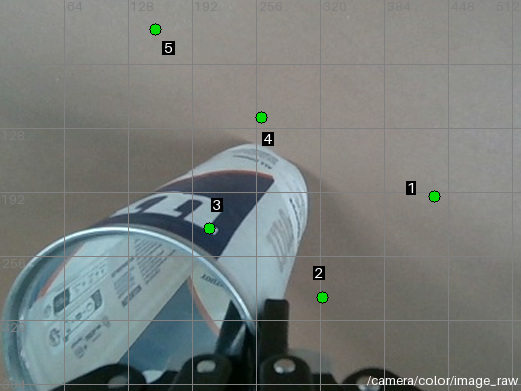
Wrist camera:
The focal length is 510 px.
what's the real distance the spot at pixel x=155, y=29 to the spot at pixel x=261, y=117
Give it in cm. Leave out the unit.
9.7
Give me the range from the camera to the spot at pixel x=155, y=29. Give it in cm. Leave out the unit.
34.8
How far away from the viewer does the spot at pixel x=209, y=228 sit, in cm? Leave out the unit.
15.6
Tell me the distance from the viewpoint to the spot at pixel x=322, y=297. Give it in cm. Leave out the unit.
36.4
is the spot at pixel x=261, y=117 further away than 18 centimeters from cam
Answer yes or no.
yes
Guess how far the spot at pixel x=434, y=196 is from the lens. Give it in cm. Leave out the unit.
34.3
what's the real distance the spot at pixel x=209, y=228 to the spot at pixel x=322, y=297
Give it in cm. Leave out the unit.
22.6
